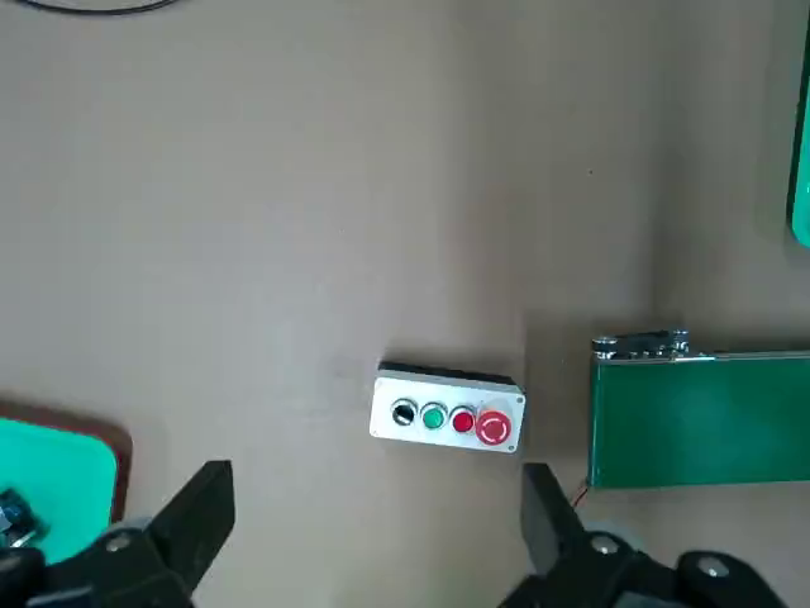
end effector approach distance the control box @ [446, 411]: 0.38 metres
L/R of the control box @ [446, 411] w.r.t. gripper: right
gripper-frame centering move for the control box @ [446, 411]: 0.05 metres to the right; 0.11 metres down
